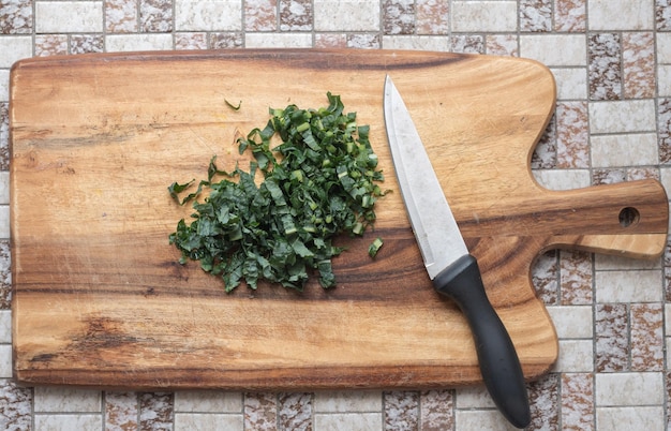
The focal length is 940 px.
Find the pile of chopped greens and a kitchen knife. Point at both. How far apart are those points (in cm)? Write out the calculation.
Pile of chopped greens: pixel (284, 199), depth ≈ 58.9 cm
Kitchen knife: pixel (451, 259), depth ≈ 59.4 cm
Gap across the image ≈ 11.2 cm
Depth gap = 59.4 - 58.9 = 0.5 cm
Distance = √(gap across the image² + depth gap²) = √(11.2² + 0.5²) = 11.2 cm
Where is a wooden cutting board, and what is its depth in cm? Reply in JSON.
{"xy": [278, 335], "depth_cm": 60.7}
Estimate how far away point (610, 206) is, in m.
0.608
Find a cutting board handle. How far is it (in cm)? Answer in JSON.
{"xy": [610, 218], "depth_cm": 60.9}
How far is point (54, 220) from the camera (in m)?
0.609
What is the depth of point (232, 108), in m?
0.610
